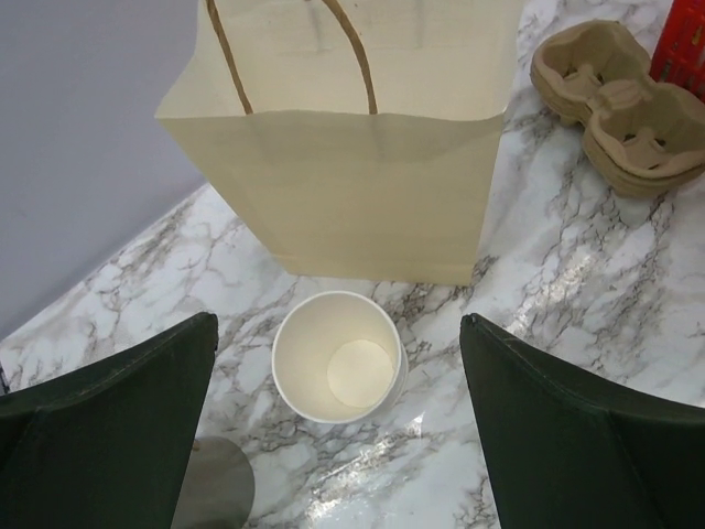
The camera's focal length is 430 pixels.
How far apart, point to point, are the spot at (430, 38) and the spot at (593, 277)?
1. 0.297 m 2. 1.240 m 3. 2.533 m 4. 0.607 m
1
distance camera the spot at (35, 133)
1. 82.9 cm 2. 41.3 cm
2
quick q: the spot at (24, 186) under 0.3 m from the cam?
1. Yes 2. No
2
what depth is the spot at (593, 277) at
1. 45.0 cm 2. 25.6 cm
1
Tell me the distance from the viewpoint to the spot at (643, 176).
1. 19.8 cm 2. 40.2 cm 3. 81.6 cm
2
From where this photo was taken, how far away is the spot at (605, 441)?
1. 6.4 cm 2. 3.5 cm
1
